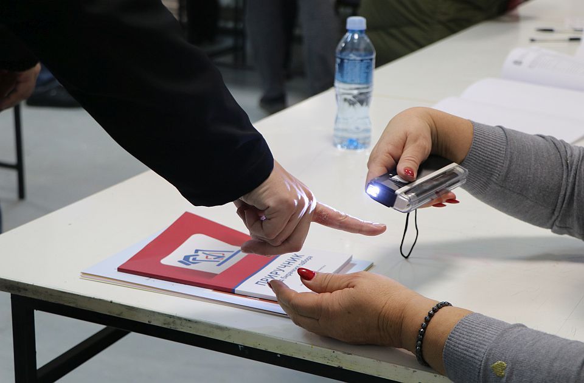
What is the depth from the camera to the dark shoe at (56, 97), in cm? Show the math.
Edge pixels: (26, 102), (79, 104)
Physical span parallel to the image plane ≈ 18.6 cm
Span in the image = √((79 - 26)² + (104 - 102)²) = 53 px
Focal length ≈ 1400 px
Distance = focal length · physical span / span in the image = 1400 · 18.6 / 53 = 491.3 cm
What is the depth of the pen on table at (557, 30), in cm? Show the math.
Edge pixels: (535, 30), (583, 30)
Physical span parallel to the image plane ≈ 11.0 cm
Span in the image = 583 - 535 = 48 px
Distance = focal length · physical span / span in the image = 1400 · 11.0 / 48 = 320.8 cm
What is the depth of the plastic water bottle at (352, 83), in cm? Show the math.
Edge pixels: (357, 15), (350, 150)
Physical span parallel to the image plane ≈ 19.8 cm
Span in the image = √((357 - 350)² + (150 - 15)²) = 135 px
Distance = focal length · physical span / span in the image = 1400 · 19.8 / 135 = 205.3 cm
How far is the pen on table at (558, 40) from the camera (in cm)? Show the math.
Edge pixels: (529, 40), (581, 39)
Physical span parallel to the image plane ≈ 11.3 cm
Span in the image = √((581 - 529)² + (40 - 39)²) = 52 px
Distance = focal length · physical span / span in the image = 1400 · 11.3 / 52 = 304.2 cm
